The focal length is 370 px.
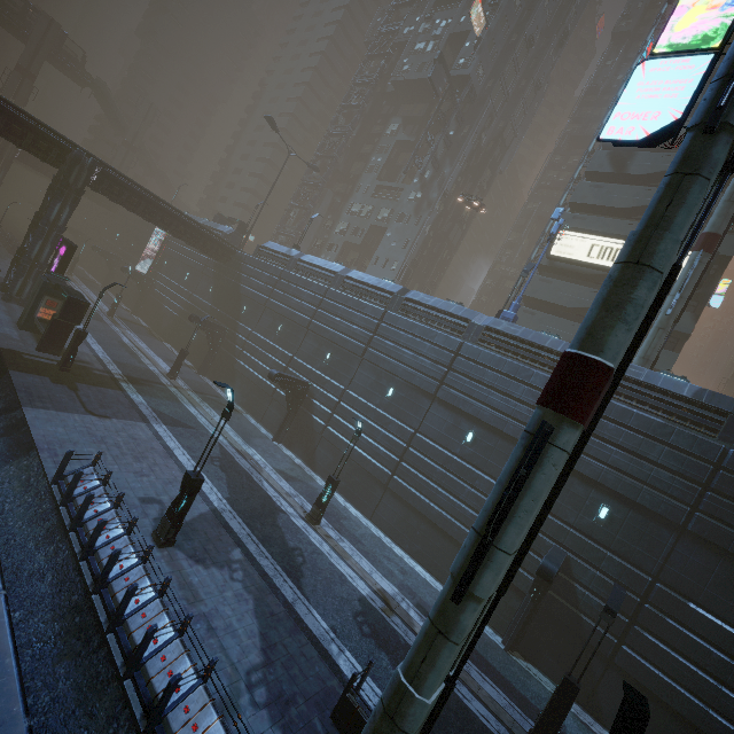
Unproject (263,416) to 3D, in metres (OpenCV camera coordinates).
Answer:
(-8.15, 3.92, 28.83)

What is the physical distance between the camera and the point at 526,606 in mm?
15844

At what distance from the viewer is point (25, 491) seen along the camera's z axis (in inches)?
471

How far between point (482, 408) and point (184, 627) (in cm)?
1581

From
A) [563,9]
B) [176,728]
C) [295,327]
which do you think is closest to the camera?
[176,728]

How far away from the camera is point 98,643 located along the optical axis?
27.5 feet

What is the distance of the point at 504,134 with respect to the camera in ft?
159

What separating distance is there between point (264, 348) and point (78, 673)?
946 inches

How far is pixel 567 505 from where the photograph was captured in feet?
55.1

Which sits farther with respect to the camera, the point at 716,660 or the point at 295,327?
the point at 295,327

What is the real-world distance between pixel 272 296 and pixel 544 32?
51.9 meters

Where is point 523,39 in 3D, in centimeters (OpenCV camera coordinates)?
(1857, -3884, 4353)

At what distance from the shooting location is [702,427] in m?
15.3

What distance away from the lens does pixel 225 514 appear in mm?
15180

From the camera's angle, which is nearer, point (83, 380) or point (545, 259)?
point (83, 380)

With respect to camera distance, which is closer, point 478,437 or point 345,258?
point 478,437

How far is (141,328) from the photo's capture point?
39.4m

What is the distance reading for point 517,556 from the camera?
273 inches

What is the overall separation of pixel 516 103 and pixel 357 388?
46.9 metres

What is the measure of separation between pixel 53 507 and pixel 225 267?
1161 inches

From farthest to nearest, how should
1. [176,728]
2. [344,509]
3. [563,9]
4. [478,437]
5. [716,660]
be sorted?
[563,9] → [344,509] → [478,437] → [716,660] → [176,728]

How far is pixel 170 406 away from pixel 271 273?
14896 mm

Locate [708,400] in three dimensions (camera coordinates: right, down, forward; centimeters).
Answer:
(1440, 143, 1548)
